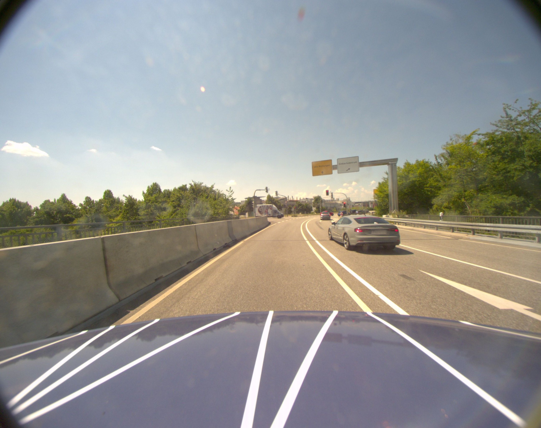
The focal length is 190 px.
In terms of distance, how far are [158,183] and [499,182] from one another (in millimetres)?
47502

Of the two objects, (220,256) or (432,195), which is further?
(432,195)

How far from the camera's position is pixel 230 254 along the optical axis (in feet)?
25.8

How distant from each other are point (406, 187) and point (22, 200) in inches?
2981

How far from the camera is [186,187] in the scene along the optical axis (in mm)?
29062

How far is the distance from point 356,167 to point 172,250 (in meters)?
25.0

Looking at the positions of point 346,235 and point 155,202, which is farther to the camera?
point 155,202

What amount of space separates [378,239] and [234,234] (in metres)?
7.79

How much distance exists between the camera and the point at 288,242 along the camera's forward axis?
1014 cm

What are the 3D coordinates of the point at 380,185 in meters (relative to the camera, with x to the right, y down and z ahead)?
(15.87, -4.42, 27.78)

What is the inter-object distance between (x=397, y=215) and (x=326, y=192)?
84.2 feet

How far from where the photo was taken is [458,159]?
53.4 ft

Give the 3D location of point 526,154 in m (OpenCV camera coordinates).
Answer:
(16.77, -4.01, 12.49)

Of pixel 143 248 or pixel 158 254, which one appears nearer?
pixel 143 248

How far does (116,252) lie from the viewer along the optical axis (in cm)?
352

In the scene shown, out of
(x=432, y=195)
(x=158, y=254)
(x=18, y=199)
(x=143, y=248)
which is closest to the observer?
(x=143, y=248)

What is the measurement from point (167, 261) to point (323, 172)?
24.4 m

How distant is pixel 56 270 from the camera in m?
2.54

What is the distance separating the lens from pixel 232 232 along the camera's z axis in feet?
35.9

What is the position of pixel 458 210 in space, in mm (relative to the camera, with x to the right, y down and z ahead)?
(18308, -508, 18599)

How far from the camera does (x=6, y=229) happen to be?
4075 cm

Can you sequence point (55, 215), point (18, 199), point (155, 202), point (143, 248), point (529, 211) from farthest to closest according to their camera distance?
1. point (18, 199)
2. point (55, 215)
3. point (155, 202)
4. point (529, 211)
5. point (143, 248)

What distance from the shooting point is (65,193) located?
41677 millimetres
